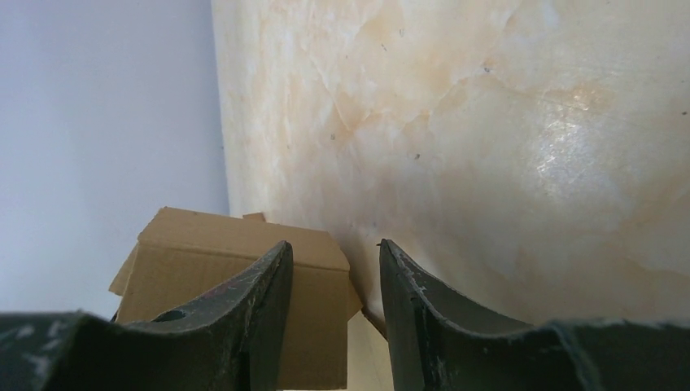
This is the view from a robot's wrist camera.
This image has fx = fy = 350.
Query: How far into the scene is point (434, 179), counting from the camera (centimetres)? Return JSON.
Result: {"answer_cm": 13.9}
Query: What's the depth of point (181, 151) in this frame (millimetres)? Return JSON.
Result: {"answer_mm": 755}
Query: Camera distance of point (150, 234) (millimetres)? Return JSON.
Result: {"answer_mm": 148}
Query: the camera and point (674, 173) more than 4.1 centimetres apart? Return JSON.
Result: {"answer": true}
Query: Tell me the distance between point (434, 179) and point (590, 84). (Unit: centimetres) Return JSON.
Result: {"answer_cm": 6.4}
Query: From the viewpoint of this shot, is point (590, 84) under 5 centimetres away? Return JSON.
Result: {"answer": false}
